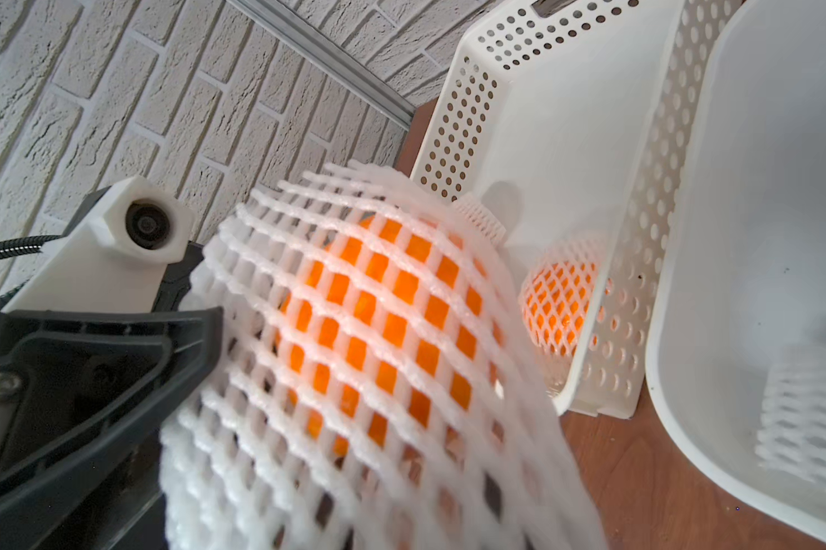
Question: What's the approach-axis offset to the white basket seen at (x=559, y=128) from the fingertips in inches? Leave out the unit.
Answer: 12.5

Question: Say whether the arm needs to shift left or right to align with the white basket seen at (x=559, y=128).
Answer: right

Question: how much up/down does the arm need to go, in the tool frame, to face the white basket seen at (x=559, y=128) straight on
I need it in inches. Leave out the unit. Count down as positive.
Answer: -1.5

